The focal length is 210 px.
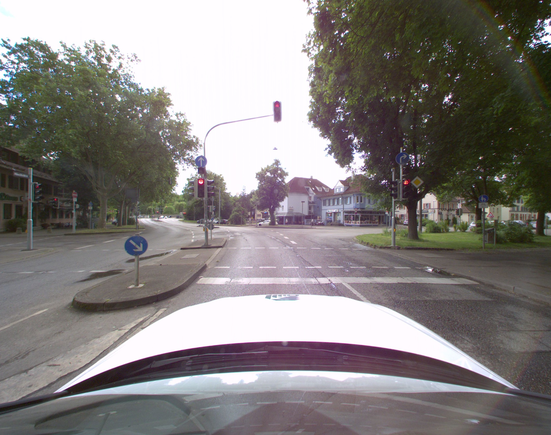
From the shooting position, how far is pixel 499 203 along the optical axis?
22.7 meters

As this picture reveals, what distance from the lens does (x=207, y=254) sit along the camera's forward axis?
838cm

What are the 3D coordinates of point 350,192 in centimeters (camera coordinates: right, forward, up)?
(1549, 4482, 509)

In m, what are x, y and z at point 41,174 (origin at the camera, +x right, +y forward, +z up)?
(-30.46, 26.38, 5.24)

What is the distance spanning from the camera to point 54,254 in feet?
30.4

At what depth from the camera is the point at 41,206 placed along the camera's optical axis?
26.1 m

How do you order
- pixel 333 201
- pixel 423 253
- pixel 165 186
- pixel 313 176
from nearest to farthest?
pixel 423 253 < pixel 165 186 < pixel 333 201 < pixel 313 176

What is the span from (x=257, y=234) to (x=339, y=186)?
35.7 m

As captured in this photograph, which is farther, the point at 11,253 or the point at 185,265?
the point at 11,253

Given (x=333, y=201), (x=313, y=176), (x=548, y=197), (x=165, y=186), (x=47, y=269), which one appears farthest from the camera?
(x=313, y=176)

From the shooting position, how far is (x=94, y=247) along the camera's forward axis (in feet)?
38.2

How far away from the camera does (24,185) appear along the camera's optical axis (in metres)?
23.5

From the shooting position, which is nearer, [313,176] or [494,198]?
[494,198]

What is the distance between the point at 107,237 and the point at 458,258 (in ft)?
79.6

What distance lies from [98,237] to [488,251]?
27.1 m

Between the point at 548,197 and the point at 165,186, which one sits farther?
the point at 165,186

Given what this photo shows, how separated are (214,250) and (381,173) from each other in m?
11.9

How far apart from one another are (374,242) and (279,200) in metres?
28.1

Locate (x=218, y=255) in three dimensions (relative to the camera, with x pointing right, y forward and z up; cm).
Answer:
(-240, 816, -153)

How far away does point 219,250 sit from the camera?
9352mm

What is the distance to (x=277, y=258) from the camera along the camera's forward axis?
767cm

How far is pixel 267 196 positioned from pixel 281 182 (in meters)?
3.73

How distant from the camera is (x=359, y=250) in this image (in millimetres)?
9682
